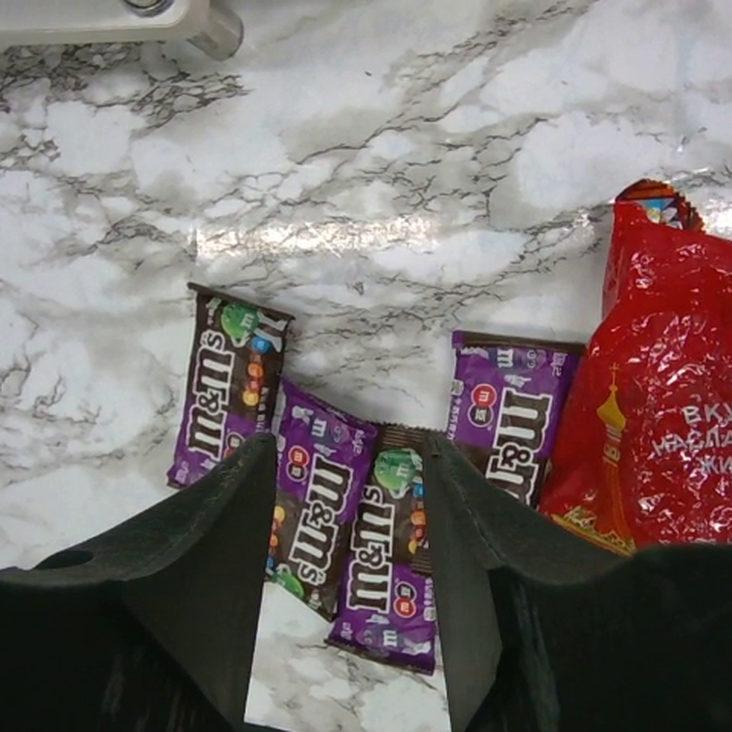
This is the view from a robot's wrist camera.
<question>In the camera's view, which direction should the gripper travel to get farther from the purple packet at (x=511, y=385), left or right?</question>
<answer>left</answer>
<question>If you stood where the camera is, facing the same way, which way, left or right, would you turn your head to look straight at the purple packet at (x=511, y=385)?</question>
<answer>right</answer>
